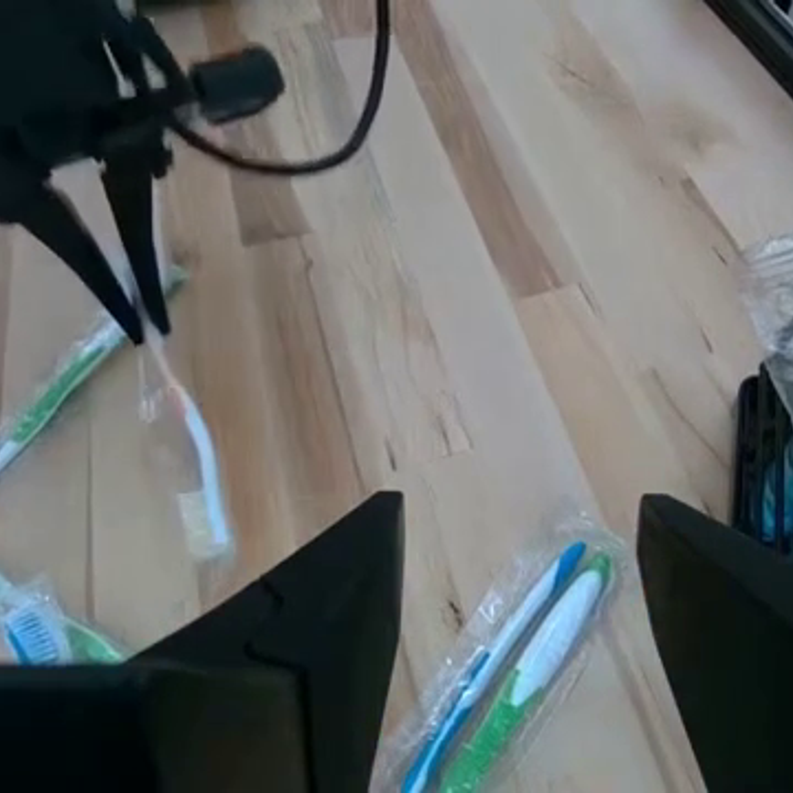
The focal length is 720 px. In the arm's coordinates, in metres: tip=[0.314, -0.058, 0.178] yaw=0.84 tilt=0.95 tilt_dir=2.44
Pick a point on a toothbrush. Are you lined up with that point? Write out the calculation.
Toothbrush: at (494, 653)
Going straight down, the gripper lands at: (504, 729)
Error right in the image ≈ -0.003 m
Error up in the image ≈ 0.027 m
Image right, in the arm's axes = (cos(yaw), sin(yaw)) = (cos(0.84), sin(0.84)) = (0.667, 0.745)
Image up, in the arm's axes = (-sin(yaw), cos(yaw)) = (-0.745, 0.667)
Move = error right × image right + error up × image up = -0.003 × (0.667, 0.745) + 0.027 × (-0.745, 0.667) = (-0.022, 0.016) m
Target = tip + move = (0.314, -0.058) + (-0.022, 0.016) = (0.292, -0.042) m
Distance to move = √((-0.022)² + 0.016²) = 0.027 m
Lined up (within 0.02 m)? 0.027 ≥ 0.02, so no
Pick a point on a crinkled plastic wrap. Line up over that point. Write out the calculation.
Crinkled plastic wrap: at (457, 747)
Going straight down, the gripper lands at: (504, 729)
Error right in the image ≈ -0.017 m
Error up in the image ≈ -0.005 m
Image right, in the arm's axes = (cos(yaw), sin(yaw)) = (cos(0.84), sin(0.84)) = (0.667, 0.745)
Image up, in the arm's axes = (-sin(yaw), cos(yaw)) = (-0.745, 0.667)
Move = error right × image right + error up × image up = -0.017 × (0.667, 0.745) + (-0.005) × (-0.745, 0.667) = (-0.008, -0.016) m
Target = tip + move = (0.314, -0.058) + (-0.008, -0.016) = (0.306, -0.074) m
Distance to move = √((-0.008)² + (-0.016)²) = 0.018 m
Lined up before moving (within 0.02 m)? 0.018 < 0.02, so yes
